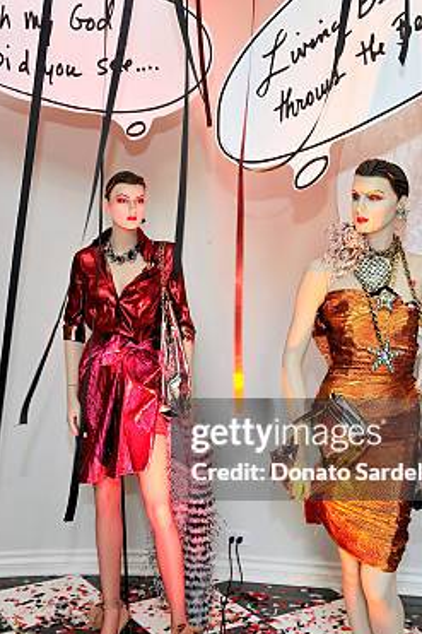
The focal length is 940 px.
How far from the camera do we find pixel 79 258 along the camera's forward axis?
2.67 metres

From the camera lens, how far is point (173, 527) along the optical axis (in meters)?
2.71

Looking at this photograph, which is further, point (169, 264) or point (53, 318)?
point (53, 318)

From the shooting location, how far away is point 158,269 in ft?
8.70

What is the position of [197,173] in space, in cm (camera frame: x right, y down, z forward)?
(-5, -51, 332)

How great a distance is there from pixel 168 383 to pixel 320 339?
481 millimetres

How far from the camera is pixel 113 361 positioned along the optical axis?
2656mm

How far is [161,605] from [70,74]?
1753 millimetres

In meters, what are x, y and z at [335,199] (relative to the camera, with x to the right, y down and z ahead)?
(0.43, -0.41, 3.22)

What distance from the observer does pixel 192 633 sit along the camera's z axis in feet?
8.89

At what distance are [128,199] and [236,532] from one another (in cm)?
144

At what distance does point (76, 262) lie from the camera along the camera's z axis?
8.82 feet

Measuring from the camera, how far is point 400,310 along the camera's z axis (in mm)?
2241

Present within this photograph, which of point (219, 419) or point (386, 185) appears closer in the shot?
point (386, 185)

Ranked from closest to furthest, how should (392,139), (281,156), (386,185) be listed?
(386,185)
(281,156)
(392,139)

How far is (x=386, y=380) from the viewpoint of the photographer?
2.24 m

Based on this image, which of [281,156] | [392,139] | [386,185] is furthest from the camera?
[392,139]

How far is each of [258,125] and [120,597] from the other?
150 cm

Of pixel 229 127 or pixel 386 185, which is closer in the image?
pixel 386 185

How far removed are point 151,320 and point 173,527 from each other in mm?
596

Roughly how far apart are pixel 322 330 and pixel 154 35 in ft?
3.67

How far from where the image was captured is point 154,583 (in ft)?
10.8

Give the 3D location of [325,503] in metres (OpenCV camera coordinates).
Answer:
(0.28, 0.45, 2.29)
